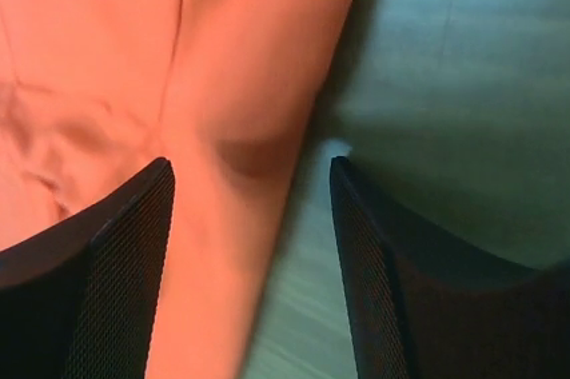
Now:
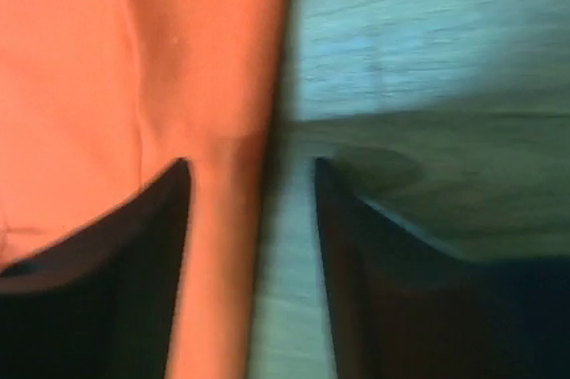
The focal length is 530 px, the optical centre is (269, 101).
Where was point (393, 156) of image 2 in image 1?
moved
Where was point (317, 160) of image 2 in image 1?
on the gripper
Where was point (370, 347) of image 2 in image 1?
on the gripper
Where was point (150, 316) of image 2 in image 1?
on the gripper
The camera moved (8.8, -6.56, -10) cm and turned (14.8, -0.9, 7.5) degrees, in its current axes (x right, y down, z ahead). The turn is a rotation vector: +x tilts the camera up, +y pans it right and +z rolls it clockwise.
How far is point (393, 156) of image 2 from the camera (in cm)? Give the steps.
Match in image 1: it moved, so can't triangulate
Depth by eye: about 14.2 cm
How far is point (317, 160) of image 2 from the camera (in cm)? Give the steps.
Match in image 1: it moves with the camera, so can't triangulate
Depth by eye: about 14.3 cm
